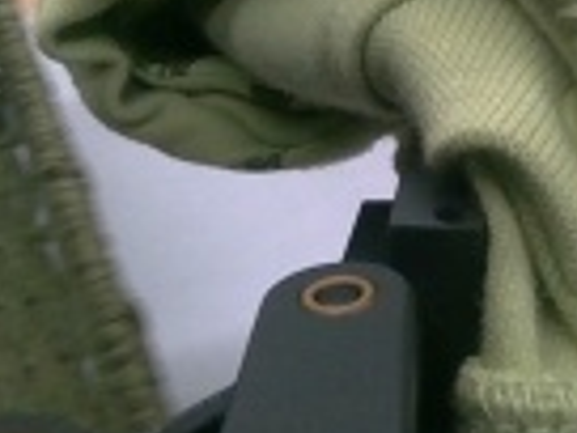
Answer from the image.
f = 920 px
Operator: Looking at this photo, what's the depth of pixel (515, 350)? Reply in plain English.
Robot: The estimated depth of pixel (515, 350) from the camera is 0.083 m.
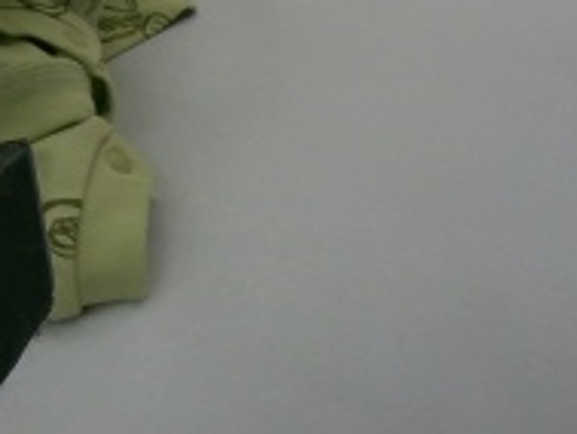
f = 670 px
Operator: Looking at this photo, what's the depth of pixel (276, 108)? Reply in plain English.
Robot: The estimated depth of pixel (276, 108) from the camera is 0.277 m.
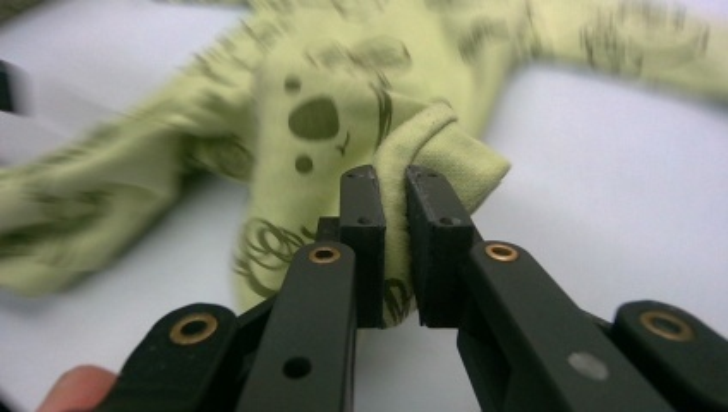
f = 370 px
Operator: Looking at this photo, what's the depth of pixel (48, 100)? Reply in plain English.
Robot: The estimated depth of pixel (48, 100) from the camera is 0.253 m.
